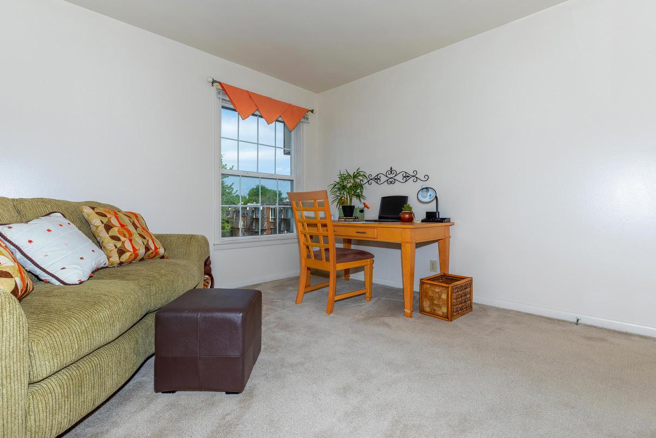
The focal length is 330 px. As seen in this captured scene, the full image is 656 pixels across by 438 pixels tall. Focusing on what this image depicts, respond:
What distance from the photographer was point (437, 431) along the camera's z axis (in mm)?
1185

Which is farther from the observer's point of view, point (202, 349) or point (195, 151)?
point (195, 151)

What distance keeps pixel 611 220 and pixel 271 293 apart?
267 centimetres

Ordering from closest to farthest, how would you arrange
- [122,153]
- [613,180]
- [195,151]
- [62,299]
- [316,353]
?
[62,299], [316,353], [613,180], [122,153], [195,151]

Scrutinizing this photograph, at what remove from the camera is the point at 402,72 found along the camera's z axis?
332 cm

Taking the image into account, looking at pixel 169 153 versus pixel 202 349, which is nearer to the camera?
pixel 202 349

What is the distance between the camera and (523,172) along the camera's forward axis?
2.55m

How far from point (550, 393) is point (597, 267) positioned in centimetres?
129

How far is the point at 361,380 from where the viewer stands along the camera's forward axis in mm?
1541

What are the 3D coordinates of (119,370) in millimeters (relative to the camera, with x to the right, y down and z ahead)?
(-851, 618, 1347)

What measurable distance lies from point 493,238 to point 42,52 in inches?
142

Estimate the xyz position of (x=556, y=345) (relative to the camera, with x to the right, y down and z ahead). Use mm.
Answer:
(1343, 740, 1933)

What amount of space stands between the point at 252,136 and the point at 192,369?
8.82ft

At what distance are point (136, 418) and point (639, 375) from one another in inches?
88.3

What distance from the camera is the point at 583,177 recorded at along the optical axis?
7.52 ft

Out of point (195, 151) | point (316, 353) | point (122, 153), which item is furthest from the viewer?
point (195, 151)

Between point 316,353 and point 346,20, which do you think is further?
point 346,20

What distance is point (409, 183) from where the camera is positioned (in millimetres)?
3293

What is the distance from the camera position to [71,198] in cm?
236

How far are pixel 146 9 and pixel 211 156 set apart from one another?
123 cm

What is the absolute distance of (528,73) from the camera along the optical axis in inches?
99.4

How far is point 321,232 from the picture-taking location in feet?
8.47

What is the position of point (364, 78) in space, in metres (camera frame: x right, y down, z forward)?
(0.41, -1.57, 3.66)
